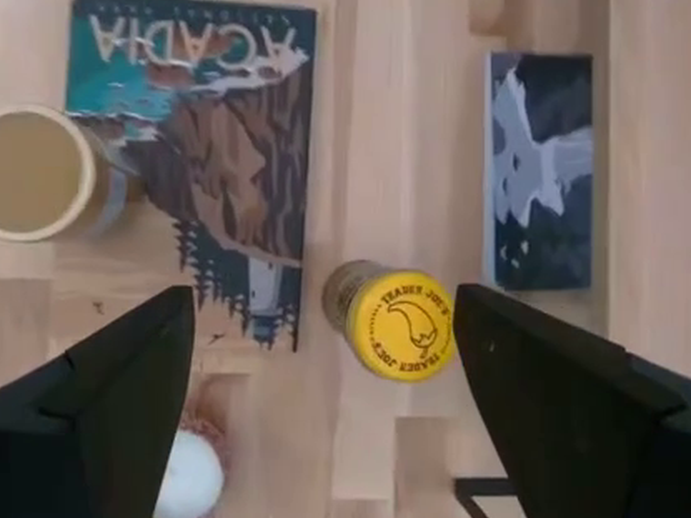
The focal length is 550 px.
If the white ball and the yellow jar were packed into a tray keeping their left-to-right order from the photo, which end would the yellow jar go in, right or left?
Right

From the camera's view, which way should the gripper move to get away from the white ball: left or right?
Right

If someone viewed this photo upside down, would the yellow jar look lower than the white ball to them?
Yes

